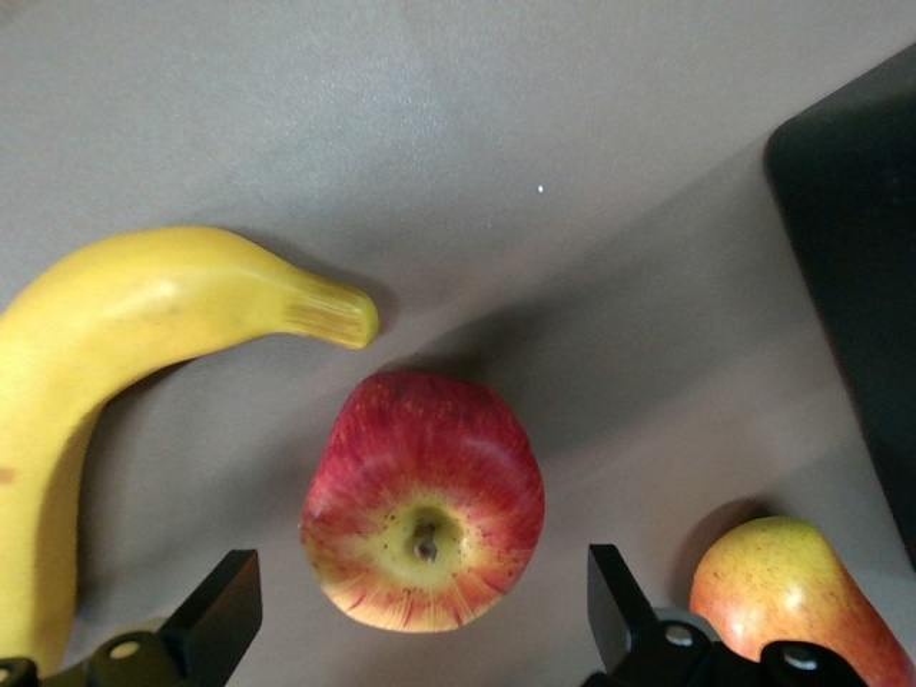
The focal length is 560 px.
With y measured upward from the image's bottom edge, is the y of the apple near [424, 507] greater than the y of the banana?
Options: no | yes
no
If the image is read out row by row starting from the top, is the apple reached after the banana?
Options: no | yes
yes
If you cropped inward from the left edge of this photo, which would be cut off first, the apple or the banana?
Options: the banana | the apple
the banana
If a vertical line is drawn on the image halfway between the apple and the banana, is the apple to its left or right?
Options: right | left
right
